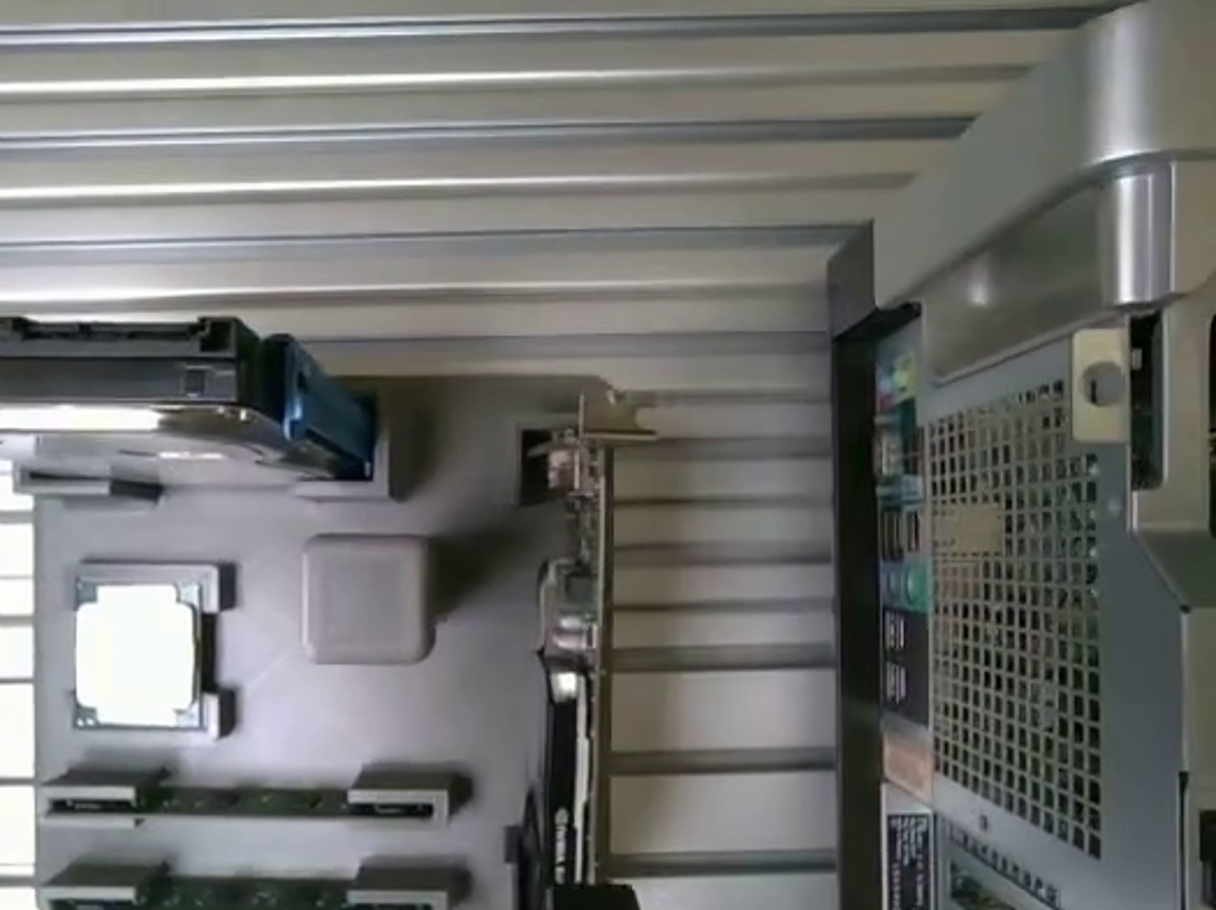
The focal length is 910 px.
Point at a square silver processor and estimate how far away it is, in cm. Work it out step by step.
Location: (142, 654)
Endpoints: (149, 566), (149, 730)
Size in pixels = 730 - 566 = 164 px
Actual size ≈ 6.0 cm
Depth = focal length × actual size / size in pixels = 910 × 6.0 / 164 = 33.3 cm
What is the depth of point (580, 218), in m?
0.34
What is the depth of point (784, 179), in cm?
34.3
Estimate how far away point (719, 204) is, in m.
0.34
